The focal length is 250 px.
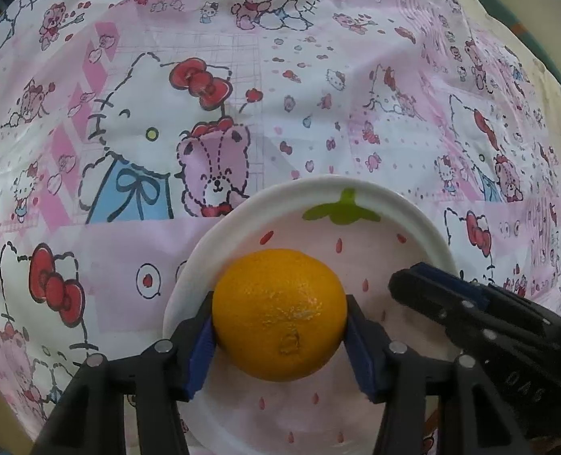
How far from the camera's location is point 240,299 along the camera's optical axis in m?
0.087

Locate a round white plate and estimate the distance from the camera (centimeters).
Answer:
(434, 239), 14.9 centimeters

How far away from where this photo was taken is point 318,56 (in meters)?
0.162

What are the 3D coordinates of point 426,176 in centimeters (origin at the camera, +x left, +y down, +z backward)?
(-12.2, -4.3, -17.9)

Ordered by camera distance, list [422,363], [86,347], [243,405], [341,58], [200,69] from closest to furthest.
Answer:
[422,363], [86,347], [243,405], [200,69], [341,58]

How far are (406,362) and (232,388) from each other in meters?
0.101

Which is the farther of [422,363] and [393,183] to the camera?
[393,183]

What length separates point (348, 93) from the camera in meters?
0.163

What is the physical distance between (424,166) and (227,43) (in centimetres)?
19.2

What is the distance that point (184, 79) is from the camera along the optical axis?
5.47 inches

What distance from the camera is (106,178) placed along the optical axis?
0.376 feet

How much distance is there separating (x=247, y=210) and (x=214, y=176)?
3.3 centimetres

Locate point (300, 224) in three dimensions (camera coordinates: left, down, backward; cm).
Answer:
(-1.2, -0.2, -14.2)

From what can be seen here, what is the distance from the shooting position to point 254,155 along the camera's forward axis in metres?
0.140

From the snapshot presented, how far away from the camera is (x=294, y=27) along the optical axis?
0.582 feet

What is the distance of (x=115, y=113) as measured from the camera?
122 mm

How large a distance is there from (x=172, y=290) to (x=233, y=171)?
7.5cm

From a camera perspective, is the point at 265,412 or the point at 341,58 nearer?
the point at 265,412
